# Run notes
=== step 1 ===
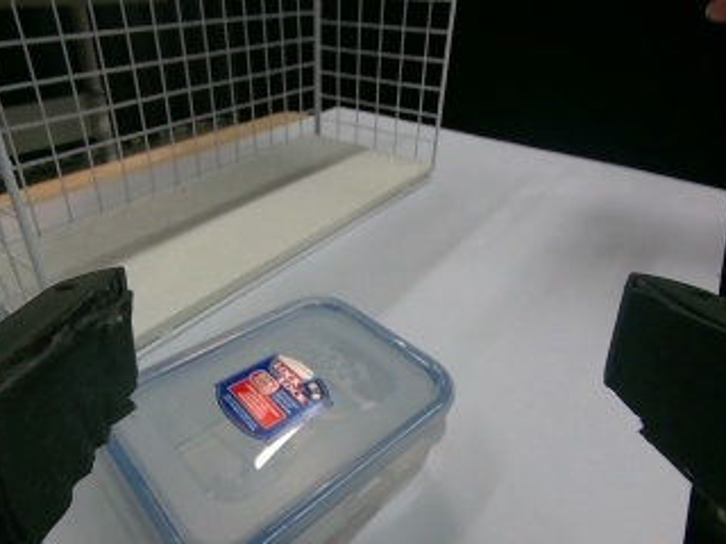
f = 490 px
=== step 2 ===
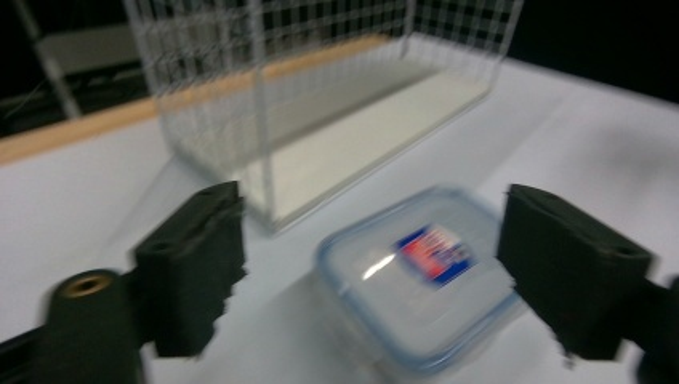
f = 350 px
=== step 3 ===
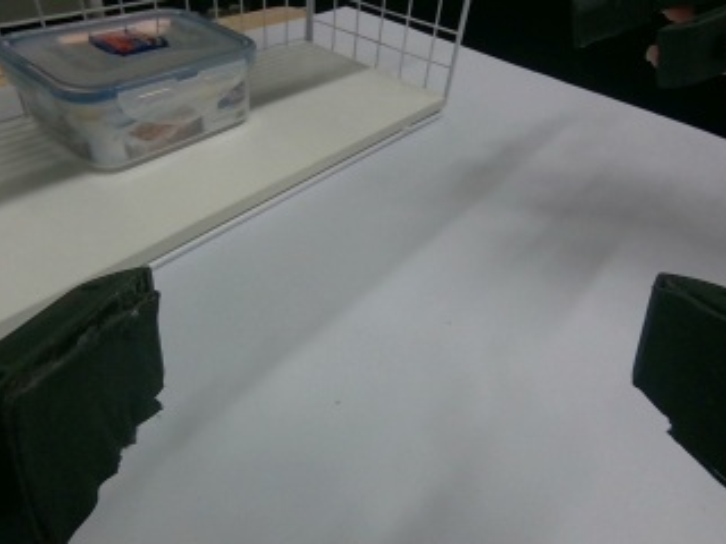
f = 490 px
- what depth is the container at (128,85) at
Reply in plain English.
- About 24.4 centimetres from the camera.
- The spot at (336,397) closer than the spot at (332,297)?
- Yes.
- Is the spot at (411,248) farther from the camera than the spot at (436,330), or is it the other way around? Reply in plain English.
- The spot at (411,248) is the farther one.
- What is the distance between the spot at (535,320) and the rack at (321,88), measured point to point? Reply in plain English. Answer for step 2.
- Somewhere around 35.4 centimetres.
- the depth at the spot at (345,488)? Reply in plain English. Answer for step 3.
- Around 17.4 centimetres.
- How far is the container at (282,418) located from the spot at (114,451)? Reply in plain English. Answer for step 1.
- Roughly 5.8 centimetres.
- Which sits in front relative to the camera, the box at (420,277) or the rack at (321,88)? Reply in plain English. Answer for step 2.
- The box is closer to the camera.
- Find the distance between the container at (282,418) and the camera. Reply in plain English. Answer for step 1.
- Looks like 17.7 centimetres.
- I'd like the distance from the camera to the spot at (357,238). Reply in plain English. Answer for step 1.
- About 40.4 centimetres from the camera.
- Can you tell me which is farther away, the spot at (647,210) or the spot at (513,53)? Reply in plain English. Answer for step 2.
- The spot at (513,53) is farther.
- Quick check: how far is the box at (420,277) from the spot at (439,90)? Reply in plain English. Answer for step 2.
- About 35.5 centimetres apart.
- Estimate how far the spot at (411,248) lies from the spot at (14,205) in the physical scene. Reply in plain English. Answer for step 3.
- That's roughly 20.7 centimetres.
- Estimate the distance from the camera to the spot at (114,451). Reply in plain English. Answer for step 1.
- Estimated at 16.0 centimetres.
